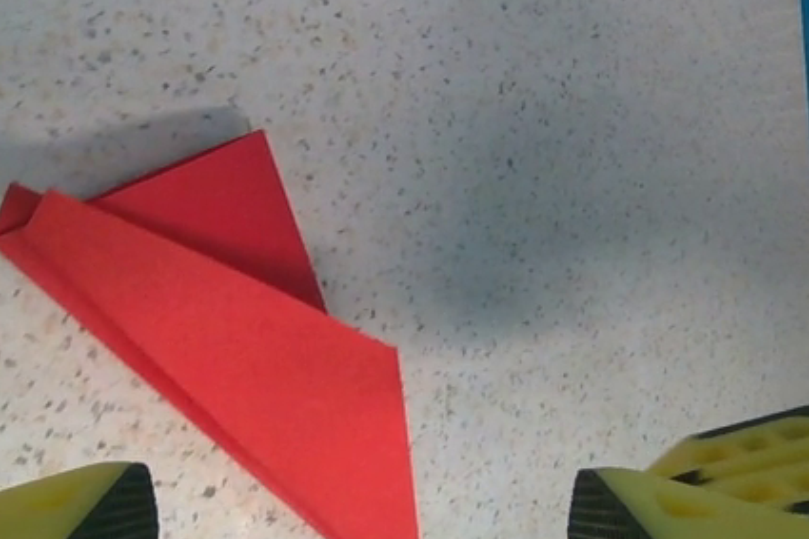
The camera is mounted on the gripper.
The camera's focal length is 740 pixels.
> How far do I need to slide sideways to line up with the folded paper near x=238, y=343?
Maybe 3 cm left.
> Along the approach axis only, how far from the fingertips to the folded paper near x=238, y=343?
The folded paper near x=238, y=343: 9 cm.
